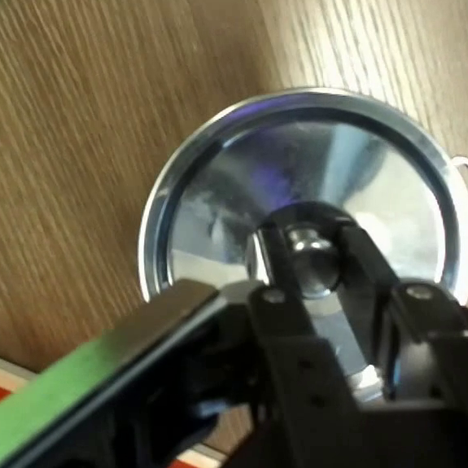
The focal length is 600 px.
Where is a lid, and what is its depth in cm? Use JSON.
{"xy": [219, 196], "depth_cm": 17.5}
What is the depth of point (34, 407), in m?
0.093
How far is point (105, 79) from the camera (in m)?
0.246
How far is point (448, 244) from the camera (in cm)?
17.8
